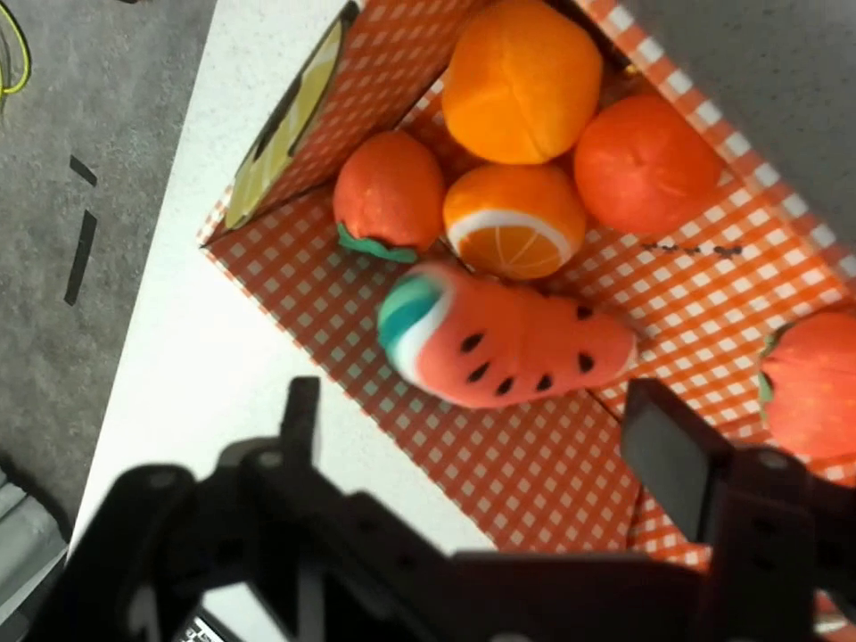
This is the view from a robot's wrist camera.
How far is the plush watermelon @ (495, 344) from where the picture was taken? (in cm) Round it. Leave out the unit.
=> 27
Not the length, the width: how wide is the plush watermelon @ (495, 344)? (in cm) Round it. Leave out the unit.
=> 5
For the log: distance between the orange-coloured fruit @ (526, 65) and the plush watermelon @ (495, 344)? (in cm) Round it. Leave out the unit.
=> 11
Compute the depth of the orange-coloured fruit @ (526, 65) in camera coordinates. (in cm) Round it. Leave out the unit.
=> 22
